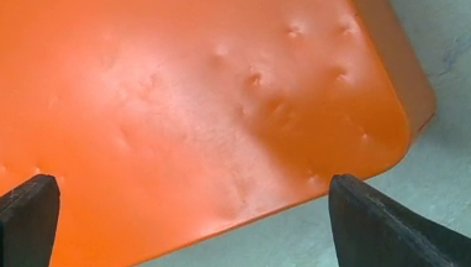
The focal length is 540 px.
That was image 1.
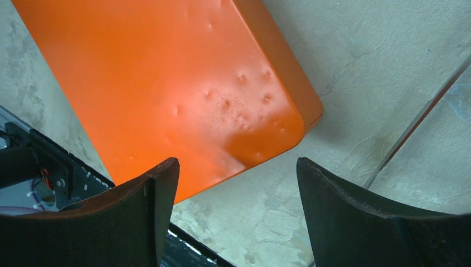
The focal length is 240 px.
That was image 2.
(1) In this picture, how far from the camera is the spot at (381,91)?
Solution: Maybe 17.1 centimeters.
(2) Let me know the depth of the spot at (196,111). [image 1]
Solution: About 19.1 centimeters.
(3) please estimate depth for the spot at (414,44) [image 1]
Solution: Approximately 22.1 centimeters.
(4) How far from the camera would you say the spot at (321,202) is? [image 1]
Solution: About 25.0 centimeters.
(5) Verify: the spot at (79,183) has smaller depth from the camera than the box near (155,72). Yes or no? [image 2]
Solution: no
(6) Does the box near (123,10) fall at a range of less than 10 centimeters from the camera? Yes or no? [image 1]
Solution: no
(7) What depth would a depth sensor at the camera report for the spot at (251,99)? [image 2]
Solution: Estimated at 14.9 centimeters.
